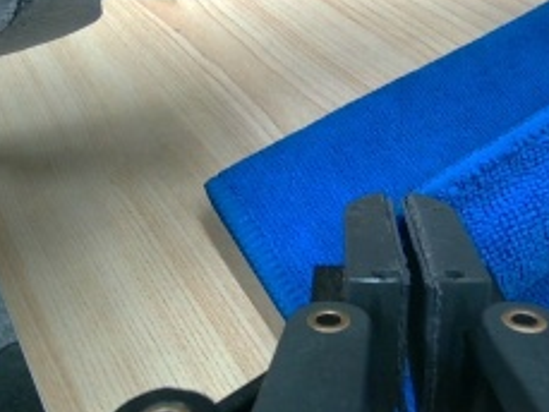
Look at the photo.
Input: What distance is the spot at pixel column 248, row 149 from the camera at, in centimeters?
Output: 21.5 cm
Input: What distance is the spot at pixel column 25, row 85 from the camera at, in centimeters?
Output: 27.4 cm
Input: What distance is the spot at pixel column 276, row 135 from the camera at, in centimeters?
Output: 21.7 cm
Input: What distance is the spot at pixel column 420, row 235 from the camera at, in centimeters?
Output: 8.6 cm
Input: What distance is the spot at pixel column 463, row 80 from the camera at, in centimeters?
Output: 20.6 cm
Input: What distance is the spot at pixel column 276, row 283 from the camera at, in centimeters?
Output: 17.0 cm
